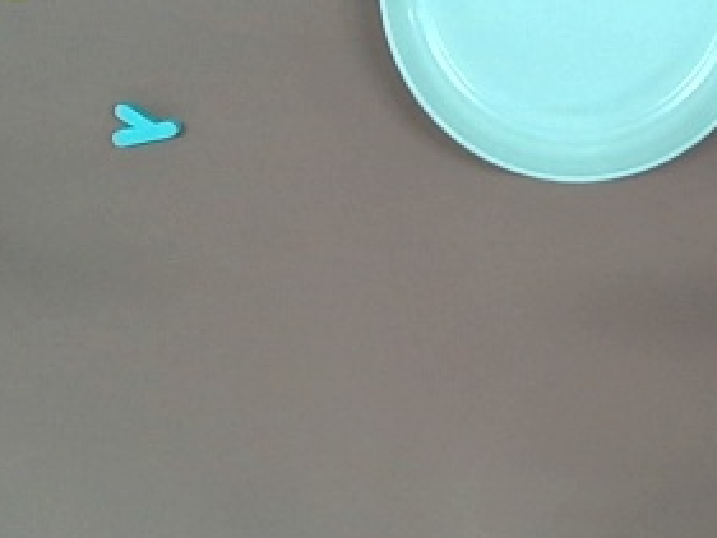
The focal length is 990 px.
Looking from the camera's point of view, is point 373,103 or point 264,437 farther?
point 264,437

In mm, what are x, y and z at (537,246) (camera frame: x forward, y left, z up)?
(544, -100, 13)

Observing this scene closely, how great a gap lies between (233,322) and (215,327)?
0.011 metres

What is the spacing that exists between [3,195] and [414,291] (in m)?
0.232

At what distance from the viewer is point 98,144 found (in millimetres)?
559

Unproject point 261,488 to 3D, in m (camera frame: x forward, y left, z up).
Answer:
(0.629, 0.057, -0.134)

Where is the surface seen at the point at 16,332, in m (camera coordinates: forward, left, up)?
(0.611, 0.194, -0.036)

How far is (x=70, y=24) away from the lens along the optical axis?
0.536m

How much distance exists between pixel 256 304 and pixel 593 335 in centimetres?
19.4

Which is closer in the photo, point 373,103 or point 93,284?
point 373,103

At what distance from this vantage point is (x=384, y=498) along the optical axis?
621mm

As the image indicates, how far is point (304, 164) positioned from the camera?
1.795 ft

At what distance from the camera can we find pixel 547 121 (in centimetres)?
51.1

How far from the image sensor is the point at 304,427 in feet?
1.999

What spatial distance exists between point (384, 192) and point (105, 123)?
15.3cm

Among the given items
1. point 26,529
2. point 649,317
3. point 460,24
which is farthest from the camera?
point 26,529

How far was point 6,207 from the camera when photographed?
58.2cm

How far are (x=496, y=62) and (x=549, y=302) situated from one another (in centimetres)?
14.1

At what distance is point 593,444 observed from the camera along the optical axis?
587 millimetres

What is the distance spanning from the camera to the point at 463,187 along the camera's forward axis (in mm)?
539

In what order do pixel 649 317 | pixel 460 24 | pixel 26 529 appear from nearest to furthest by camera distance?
pixel 460 24 < pixel 649 317 < pixel 26 529

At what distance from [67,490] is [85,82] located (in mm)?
258

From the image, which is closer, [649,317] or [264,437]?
[649,317]
